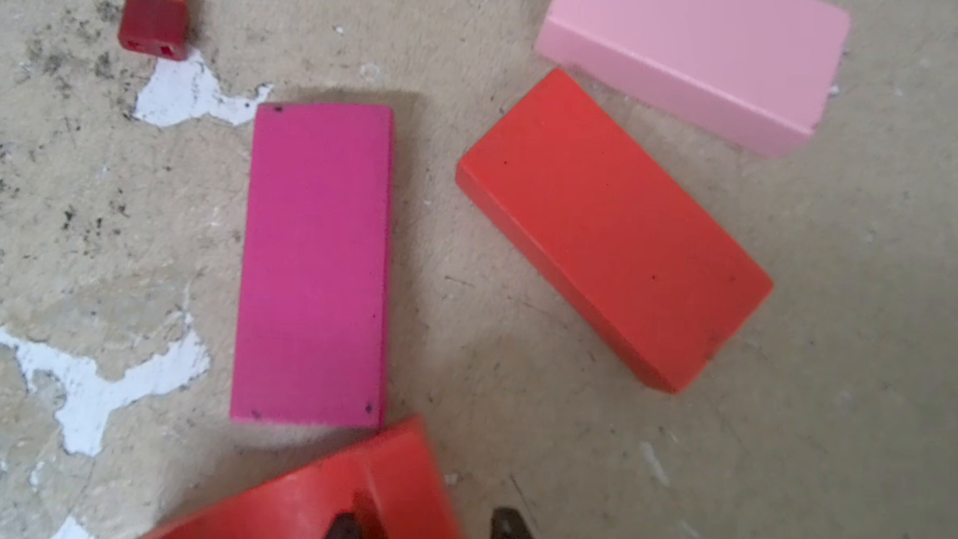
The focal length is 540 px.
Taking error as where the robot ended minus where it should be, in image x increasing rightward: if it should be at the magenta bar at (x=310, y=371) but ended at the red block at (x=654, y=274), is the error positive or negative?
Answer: positive
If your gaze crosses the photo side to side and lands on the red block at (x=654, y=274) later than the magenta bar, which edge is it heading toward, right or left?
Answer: right
